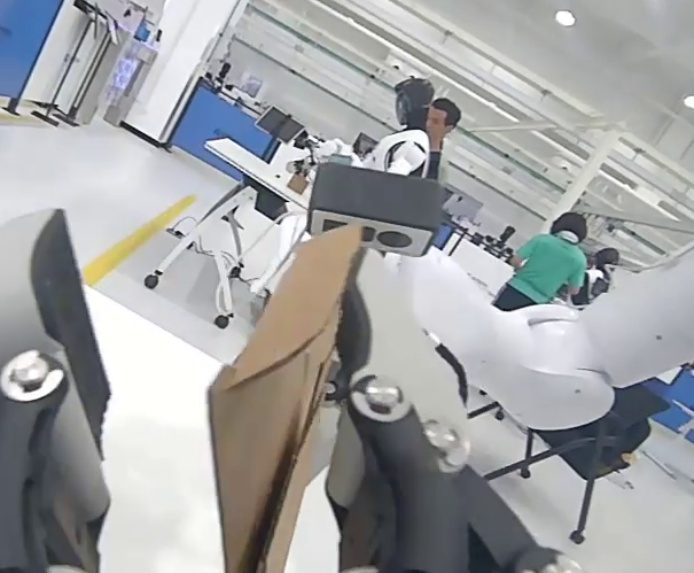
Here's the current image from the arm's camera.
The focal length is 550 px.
Measure the straight-line distance from point <327, 187> to point <57, 77>. In metres, please. Round it.

roughly 4.9 meters

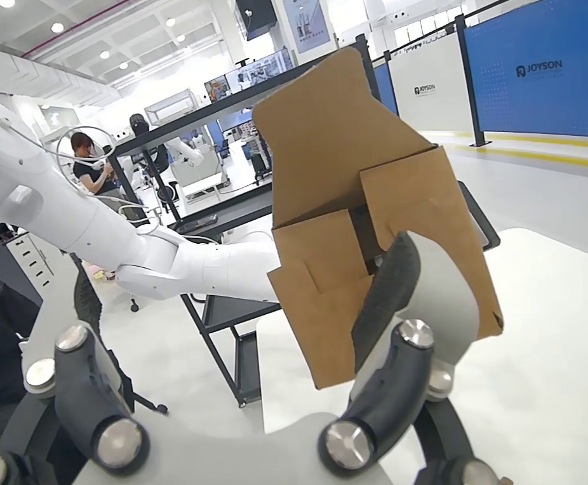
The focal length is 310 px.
Measure the straight-line distance from point <351, 291> to point <106, 367>. In metres, please. Round it.

roughly 0.1 meters

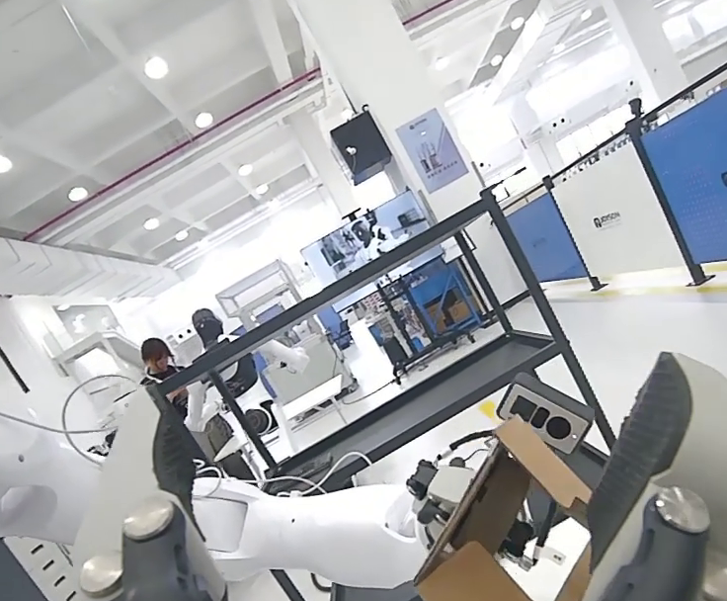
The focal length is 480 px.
Measure the straight-line distance from the black shelving cart @ <437, 398> to point <718, 175>. In metres, please. Round it.

roughly 1.9 meters

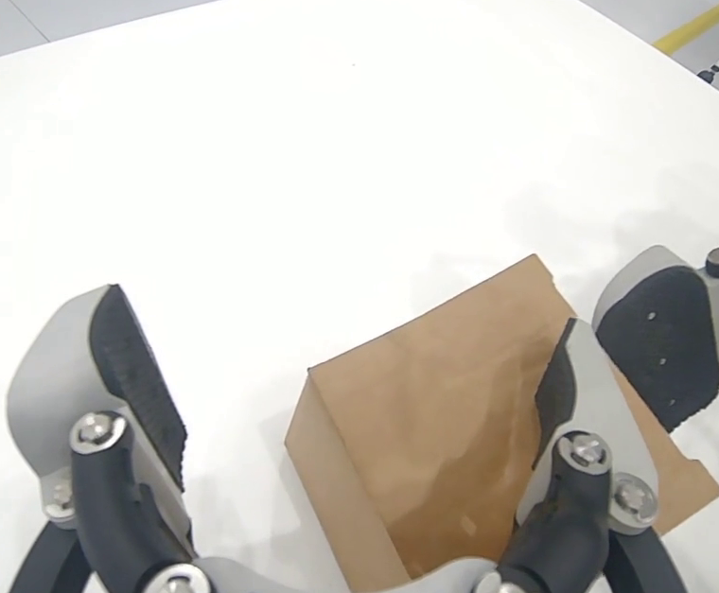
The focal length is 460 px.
Measure the straight-line distance from point <718, 357> to the carton @ <425, 417>. In metres, please. Round it.

roughly 0.1 meters

